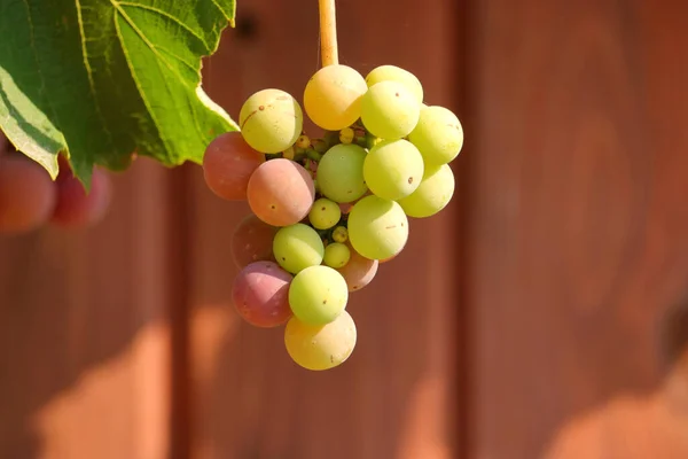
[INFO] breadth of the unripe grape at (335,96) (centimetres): 1.5
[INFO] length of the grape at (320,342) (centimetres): 1.6
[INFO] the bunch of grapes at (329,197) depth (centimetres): 30.2
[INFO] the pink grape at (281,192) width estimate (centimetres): 1.5
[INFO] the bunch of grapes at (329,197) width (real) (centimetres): 6.5
